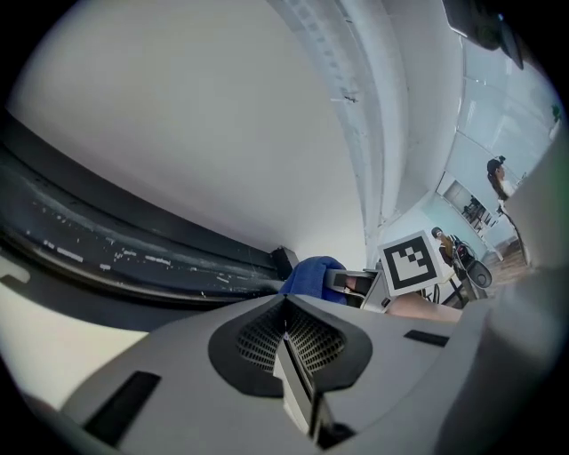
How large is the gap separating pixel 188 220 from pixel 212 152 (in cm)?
12.0

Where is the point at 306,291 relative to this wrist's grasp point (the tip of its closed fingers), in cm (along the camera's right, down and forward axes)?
(2.2, 3.5, 6.7)

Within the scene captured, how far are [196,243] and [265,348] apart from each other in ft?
0.566

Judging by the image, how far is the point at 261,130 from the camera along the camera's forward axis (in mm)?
137

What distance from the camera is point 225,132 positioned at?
0.410ft

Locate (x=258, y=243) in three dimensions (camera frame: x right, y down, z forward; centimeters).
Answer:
(-6.3, 3.6, 31.1)

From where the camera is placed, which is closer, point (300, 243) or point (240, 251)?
point (240, 251)

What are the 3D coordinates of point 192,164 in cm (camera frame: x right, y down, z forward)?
(-11.3, -7.8, 13.6)

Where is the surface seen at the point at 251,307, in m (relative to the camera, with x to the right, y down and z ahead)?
(-0.022, 0.053, 0.080)

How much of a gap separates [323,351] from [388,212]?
4.420 ft

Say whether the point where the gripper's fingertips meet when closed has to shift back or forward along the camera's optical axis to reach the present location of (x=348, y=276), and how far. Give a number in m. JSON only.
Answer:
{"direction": "forward", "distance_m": 0.064}

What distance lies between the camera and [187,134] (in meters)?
0.109

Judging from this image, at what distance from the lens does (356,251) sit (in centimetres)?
68.4

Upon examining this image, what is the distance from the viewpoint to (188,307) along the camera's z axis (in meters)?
0.117

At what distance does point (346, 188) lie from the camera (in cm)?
26.9

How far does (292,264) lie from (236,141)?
0.962 ft

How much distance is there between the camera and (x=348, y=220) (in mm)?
382

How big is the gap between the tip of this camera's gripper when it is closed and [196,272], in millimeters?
108

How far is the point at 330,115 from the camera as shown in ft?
0.469

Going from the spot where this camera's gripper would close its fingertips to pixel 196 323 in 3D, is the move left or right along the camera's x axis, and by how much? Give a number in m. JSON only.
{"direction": "left", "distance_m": 0.055}

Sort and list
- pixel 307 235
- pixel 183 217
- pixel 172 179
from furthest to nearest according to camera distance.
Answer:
pixel 307 235 → pixel 183 217 → pixel 172 179

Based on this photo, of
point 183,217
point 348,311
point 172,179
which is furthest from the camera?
point 183,217

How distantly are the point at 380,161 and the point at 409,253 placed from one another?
2.030 ft

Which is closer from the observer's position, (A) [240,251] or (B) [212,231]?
(B) [212,231]

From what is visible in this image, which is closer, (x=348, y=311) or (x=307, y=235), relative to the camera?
(x=348, y=311)

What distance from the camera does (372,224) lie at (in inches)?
42.37

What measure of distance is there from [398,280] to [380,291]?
0.083ft
